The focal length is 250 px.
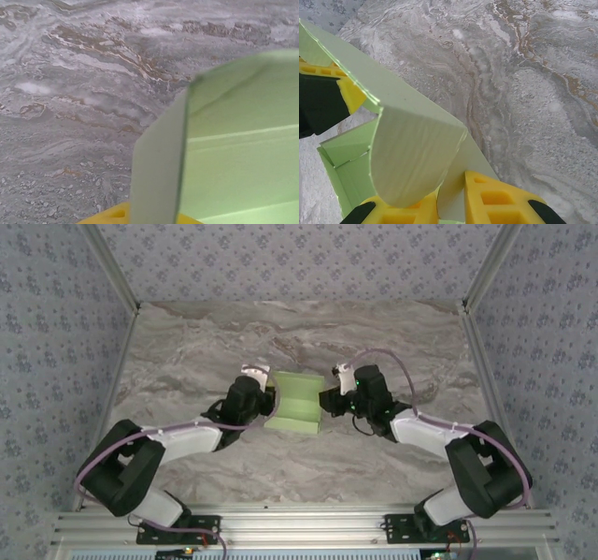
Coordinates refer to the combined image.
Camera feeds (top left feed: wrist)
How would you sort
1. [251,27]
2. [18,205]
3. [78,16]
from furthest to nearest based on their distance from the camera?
[251,27] → [78,16] → [18,205]

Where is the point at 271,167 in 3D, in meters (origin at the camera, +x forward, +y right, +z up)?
(0.130, 0.063, -0.029)

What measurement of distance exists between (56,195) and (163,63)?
0.172 meters

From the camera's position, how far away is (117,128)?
0.219 metres

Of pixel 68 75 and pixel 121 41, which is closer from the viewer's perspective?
pixel 68 75

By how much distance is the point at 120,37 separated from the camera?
11.47 inches

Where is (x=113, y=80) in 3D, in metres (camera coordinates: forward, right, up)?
(0.251, -0.037, 0.031)

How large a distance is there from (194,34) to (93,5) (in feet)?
0.438

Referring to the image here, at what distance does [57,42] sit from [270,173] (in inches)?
9.51

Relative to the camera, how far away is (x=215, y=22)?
13.17 inches

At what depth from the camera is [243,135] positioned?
0.108 m

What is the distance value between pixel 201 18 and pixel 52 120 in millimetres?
236

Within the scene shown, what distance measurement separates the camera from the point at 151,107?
23.8 cm

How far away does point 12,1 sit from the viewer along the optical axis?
30.4cm

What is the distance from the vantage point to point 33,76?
0.239 metres

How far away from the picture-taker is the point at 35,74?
24.1 centimetres

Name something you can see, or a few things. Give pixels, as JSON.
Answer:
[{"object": "upright side panel", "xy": [159, 181]}]

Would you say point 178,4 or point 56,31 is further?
point 178,4
